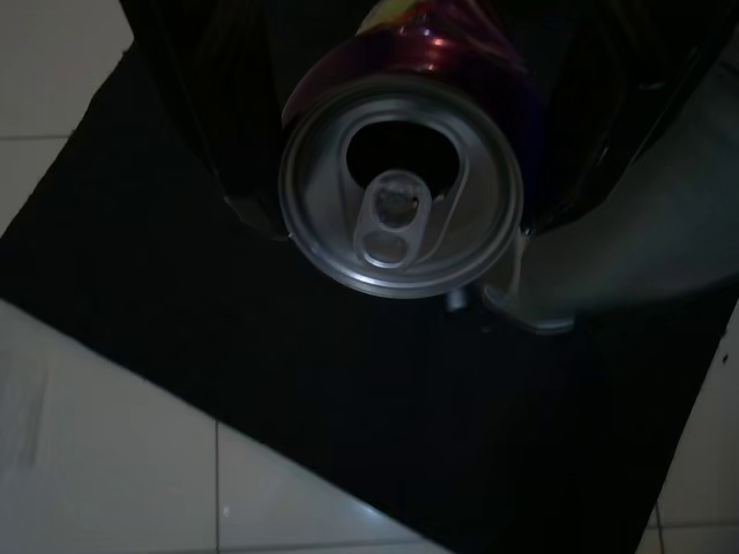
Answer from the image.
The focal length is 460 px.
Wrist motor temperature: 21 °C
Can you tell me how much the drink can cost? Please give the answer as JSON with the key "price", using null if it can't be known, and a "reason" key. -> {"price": null, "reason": "I can't tell the price of the can from a photo."}
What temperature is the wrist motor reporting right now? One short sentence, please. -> The wrist motor is reporting 21 °C.
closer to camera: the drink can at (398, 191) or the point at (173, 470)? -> the drink can at (398, 191)
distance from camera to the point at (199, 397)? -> 634 mm
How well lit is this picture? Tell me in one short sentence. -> The picture is very dim, with much of it in deep shadow.
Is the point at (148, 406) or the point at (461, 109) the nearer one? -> the point at (461, 109)
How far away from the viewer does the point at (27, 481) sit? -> 627 mm
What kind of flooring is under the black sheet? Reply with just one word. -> Tiles
